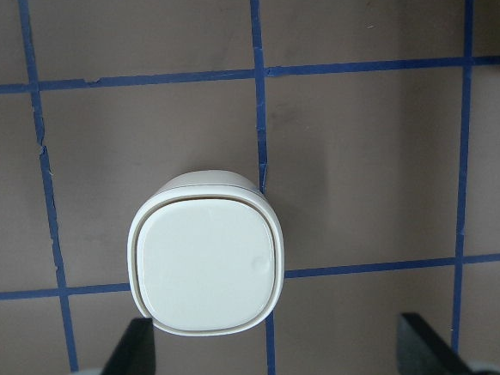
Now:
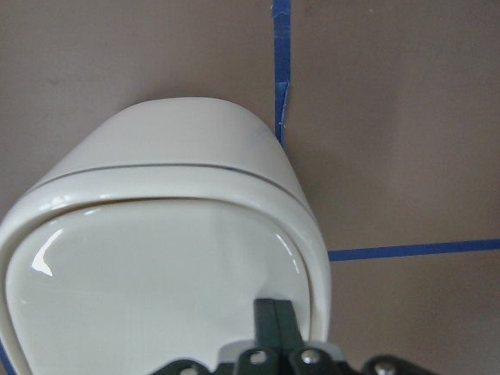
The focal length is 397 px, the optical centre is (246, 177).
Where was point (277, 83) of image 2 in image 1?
[260, 164]
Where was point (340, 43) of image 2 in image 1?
[293, 143]
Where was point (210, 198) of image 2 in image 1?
[230, 199]
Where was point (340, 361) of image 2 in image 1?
on the gripper
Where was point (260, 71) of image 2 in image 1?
[250, 158]
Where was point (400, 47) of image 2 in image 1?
[325, 145]
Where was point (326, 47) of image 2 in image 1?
[285, 145]
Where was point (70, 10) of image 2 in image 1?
[153, 127]
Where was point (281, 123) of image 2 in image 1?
[263, 187]
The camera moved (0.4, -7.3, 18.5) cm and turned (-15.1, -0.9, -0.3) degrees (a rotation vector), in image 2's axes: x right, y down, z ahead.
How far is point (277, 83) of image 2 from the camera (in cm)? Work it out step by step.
Same point in image 1: (260, 164)
Lens distortion: small
With the camera's turn undone = (260, 164) rotated by (15.1, 0.9, 0.3) degrees = (267, 56)
Parallax in y = 56 − 83 = -27 px
Pixels from centre = 56 − 177 = -121 px
Depth = (focal length × move down − pixels from centre × move ahead) / parallax = (397 × (-7.3) − (-121) × 18.5) / (-27) = (-2898.1 − (-2238.5)) / (-27) = -659.6 / (-27) = 24.4 cm
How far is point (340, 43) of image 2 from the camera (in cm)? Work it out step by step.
Same point in image 1: (293, 143)
Lens distortion: small
With the camera's turn undone = (293, 143) rotated by (15.1, 0.9, 0.3) degrees = (303, 33)
Parallax in x = 303 − 340 = -37 px
Pixels from centre = 303 − 246 = 57 px
Depth = (focal length × move right − pixels from centre × move ahead) / parallax = (397 × 0.4 − 57 × 18.5) / (-37) = (158.8 − 1054.5) / (-37) = -895.7 / (-37) = 24.2 cm
